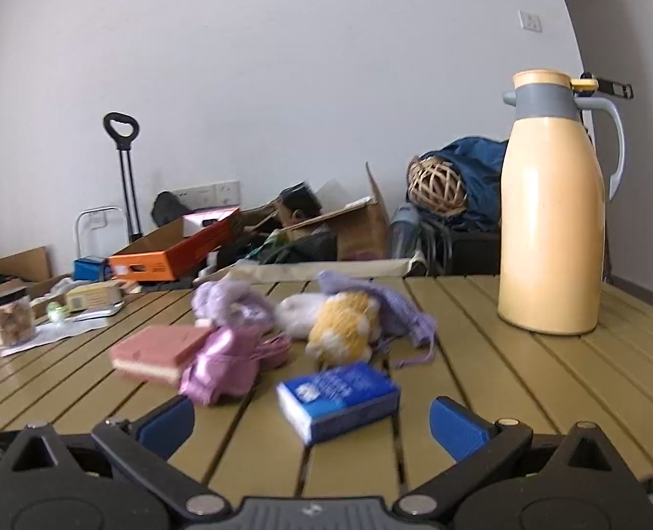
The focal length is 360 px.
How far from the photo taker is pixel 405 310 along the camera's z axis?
359 mm

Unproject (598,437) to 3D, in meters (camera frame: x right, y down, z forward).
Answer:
(0.072, 0.041, 0.066)

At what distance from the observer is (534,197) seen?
349mm

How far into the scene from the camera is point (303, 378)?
257 mm

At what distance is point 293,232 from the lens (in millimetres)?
888

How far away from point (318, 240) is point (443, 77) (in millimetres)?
832

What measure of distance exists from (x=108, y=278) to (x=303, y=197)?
1.970 feet

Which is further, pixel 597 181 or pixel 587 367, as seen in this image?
pixel 597 181

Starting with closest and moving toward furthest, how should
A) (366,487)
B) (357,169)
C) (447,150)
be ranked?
(366,487) < (447,150) < (357,169)

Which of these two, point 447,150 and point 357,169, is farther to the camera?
point 357,169

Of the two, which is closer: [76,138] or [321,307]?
[321,307]

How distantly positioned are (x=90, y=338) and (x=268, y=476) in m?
0.425

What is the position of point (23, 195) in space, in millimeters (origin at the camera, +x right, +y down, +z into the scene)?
(-1440, -401, 1259)

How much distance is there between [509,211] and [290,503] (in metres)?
0.422

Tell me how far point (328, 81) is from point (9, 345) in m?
1.176

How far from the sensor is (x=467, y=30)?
3.496 feet

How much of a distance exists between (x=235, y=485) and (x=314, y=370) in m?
0.155

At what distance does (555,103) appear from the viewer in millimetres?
326

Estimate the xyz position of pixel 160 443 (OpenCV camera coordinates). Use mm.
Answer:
(-52, 54, 94)

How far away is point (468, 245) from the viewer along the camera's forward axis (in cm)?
79.6

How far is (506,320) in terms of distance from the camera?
406 millimetres

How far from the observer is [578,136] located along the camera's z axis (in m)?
0.318

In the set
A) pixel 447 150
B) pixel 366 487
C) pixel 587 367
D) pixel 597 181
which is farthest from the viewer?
pixel 447 150
